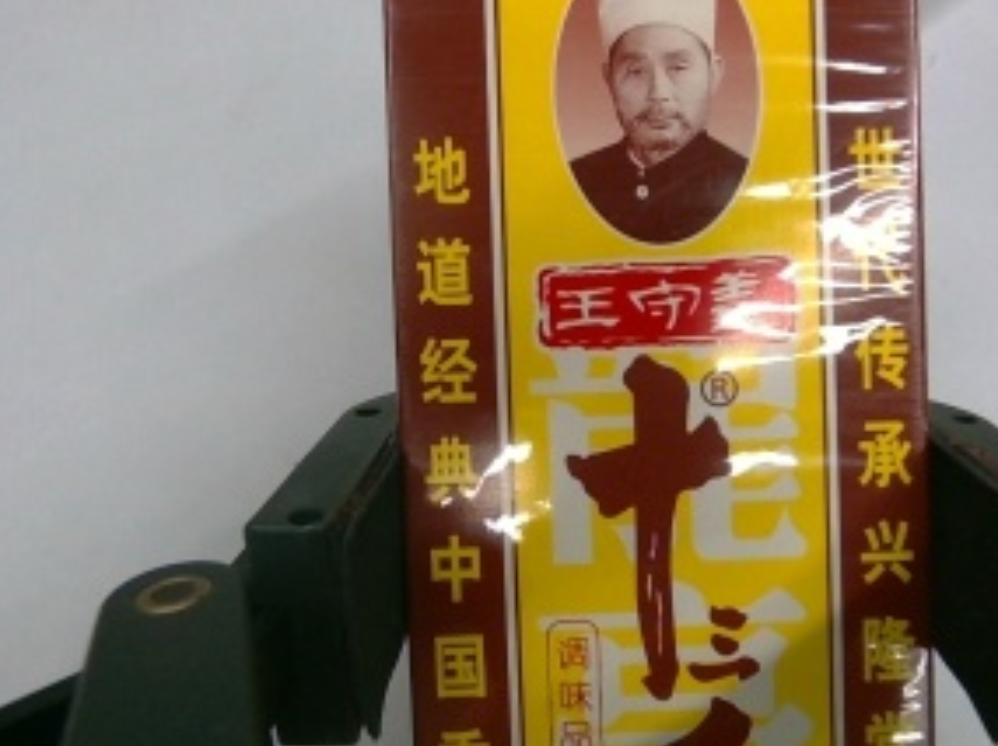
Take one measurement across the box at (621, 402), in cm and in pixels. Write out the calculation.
Physical size ≈ 5.5 cm
Endpoints: (400, 408), (921, 395)
Size in the image = √((921 - 400)² + (408 - 395)²) = 521 px
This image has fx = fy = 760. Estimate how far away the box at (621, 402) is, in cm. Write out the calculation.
Depth = focal length · physical size / size in the image = 760 · 5.5 / 521 = 8.0 cm
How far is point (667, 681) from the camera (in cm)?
8.0
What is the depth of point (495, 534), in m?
0.080
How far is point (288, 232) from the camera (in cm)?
15.8
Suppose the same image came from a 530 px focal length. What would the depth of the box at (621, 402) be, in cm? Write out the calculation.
Depth = focal length · physical size / size in the image = 530 · 5.5 / 521 = 5.6 cm
